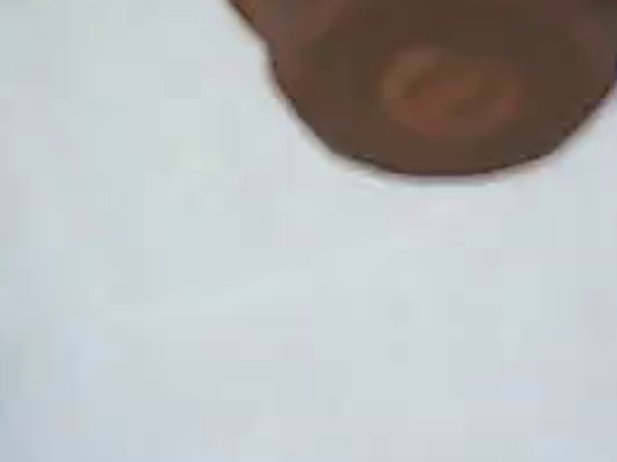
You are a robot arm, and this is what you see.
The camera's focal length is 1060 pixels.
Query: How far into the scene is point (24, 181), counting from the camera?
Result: approx. 0.288 metres
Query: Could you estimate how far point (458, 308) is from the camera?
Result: approx. 0.285 metres
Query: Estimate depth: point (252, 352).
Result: approx. 0.282 metres
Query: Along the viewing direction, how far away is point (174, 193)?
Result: approx. 0.289 metres
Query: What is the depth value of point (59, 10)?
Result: approx. 0.294 metres
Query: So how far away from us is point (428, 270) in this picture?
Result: approx. 0.287 metres
